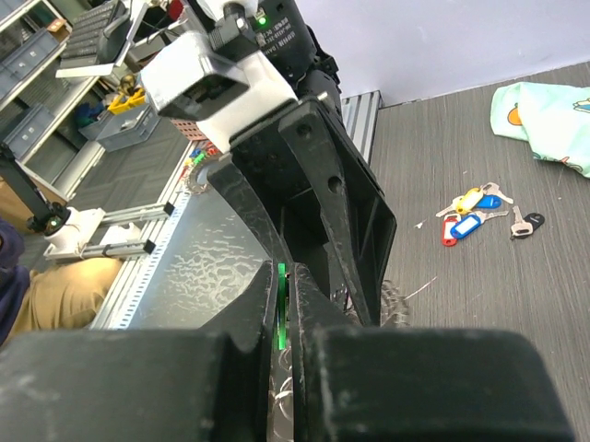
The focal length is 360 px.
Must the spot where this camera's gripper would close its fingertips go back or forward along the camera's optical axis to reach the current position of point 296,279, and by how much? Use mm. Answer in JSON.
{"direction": "back", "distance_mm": 29}

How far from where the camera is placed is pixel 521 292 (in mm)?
451

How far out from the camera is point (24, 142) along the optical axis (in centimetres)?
316.8

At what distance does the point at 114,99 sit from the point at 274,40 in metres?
4.33

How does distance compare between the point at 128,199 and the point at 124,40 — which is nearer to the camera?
the point at 124,40

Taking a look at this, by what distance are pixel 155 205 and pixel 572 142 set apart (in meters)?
0.86

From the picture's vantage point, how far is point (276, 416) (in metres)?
0.49

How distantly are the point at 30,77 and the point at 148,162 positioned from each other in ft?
4.47

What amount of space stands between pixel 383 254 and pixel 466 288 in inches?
12.72

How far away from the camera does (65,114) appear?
138.72 inches

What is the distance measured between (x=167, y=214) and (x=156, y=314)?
284 millimetres

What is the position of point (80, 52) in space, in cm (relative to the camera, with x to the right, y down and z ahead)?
(-45.0, -37.1, 77.1)

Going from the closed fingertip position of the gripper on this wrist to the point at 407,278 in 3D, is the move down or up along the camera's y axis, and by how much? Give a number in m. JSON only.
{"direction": "down", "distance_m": 0.061}

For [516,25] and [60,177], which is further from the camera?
[60,177]

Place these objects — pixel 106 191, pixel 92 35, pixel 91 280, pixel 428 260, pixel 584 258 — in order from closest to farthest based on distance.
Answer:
pixel 584 258 < pixel 428 260 < pixel 92 35 < pixel 91 280 < pixel 106 191

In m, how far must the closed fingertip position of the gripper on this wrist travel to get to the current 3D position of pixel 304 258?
0.07

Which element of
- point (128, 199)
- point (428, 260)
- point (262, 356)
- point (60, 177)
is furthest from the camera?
point (60, 177)

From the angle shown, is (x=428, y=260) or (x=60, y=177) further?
(x=60, y=177)

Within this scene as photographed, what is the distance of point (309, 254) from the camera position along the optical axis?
9.09 inches

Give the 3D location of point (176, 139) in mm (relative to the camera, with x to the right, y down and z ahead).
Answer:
(-975, -736, 3104)

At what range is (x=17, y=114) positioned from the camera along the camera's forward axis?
336.0cm

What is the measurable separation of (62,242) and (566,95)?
1.16 metres

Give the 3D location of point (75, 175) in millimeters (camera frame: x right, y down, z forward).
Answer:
(-2185, -506, 3650)

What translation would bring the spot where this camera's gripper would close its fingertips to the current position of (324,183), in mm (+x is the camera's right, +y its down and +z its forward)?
(20, -40, 46)

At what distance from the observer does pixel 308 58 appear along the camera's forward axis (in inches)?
9.85

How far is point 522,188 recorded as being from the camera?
0.53 m

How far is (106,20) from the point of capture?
740 millimetres
